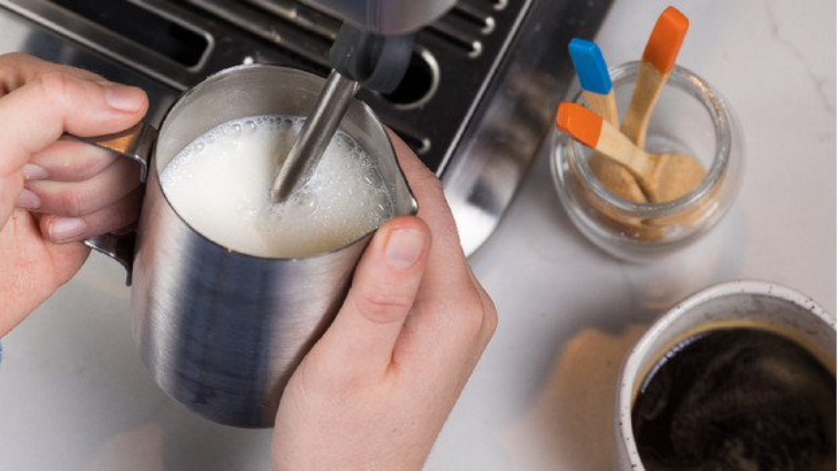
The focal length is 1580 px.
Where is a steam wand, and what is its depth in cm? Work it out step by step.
Position in the image: (337, 98)
Opposite edges: (271, 200), (386, 36)
Apparent size = sqrt((386 - 271)^2 + (200 - 36)^2) = 200 px
Real size: about 5.9 cm
Depth = focal length * real size / apparent size = 1580 * 5.9 / 200 = 46.6 cm
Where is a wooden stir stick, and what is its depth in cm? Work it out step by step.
Position in the image: (607, 112)
Opposite edges: (582, 39), (623, 197)
Apparent size = sqrt((623 - 582)^2 + (197 - 39)^2) = 163 px
Real size: about 6.1 cm
Depth = focal length * real size / apparent size = 1580 * 6.1 / 163 = 59.1 cm
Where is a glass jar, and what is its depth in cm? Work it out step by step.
Position in the image: (666, 132)
Opposite edges: (587, 236), (725, 102)
Apparent size = sqrt((725 - 587)^2 + (236 - 102)^2) = 192 px
Real size: about 7.6 cm
Depth = focal length * real size / apparent size = 1580 * 7.6 / 192 = 62.5 cm
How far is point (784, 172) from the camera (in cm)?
65.5
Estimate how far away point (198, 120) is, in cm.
51.9
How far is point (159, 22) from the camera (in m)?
0.649
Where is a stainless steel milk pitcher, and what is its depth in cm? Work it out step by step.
Position in the image: (220, 287)
Opposite edges: (207, 416), (263, 67)
Apparent size = sqrt((263 - 207)^2 + (416 - 67)^2) = 353 px
Real size: about 11.5 cm
Depth = focal length * real size / apparent size = 1580 * 11.5 / 353 = 51.5 cm
